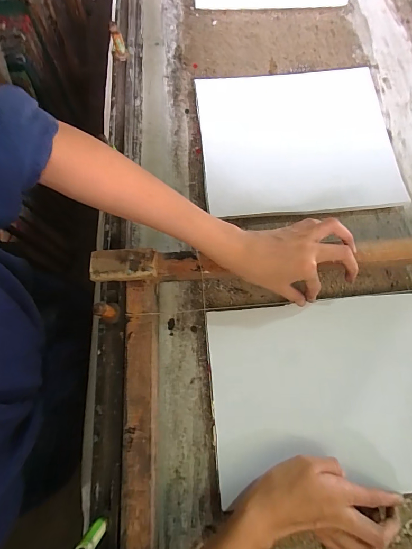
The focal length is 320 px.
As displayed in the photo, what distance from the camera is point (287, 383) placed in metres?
0.369

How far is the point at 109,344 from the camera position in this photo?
0.366 m

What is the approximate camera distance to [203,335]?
39.3 centimetres

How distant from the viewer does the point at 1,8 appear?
0.977 m

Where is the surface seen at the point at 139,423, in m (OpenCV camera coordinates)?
(-0.061, 0.138, 0.330)

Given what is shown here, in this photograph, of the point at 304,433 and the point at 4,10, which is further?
the point at 4,10

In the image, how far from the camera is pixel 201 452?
36.7 cm

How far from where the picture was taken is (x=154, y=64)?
18.83 inches

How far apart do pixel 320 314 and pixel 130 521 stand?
10.53 inches

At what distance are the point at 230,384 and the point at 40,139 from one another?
0.301 meters

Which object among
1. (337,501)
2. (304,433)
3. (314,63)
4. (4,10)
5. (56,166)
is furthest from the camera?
(4,10)

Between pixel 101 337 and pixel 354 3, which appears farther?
pixel 354 3

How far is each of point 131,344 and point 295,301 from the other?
0.611ft

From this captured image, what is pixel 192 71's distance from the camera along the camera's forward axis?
1.545 feet

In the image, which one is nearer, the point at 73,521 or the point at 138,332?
the point at 138,332

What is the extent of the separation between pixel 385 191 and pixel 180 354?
0.340m

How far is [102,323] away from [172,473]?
0.172 m

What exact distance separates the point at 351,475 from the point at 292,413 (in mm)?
79

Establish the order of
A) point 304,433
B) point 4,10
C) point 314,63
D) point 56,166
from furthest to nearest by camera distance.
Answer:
point 4,10 > point 314,63 > point 304,433 > point 56,166

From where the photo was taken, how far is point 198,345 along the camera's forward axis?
0.389 m

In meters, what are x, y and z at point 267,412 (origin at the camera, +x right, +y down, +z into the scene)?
(0.069, 0.145, 0.363)

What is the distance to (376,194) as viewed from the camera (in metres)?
0.407

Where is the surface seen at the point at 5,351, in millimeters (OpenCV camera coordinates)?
(-134, 49, 234)
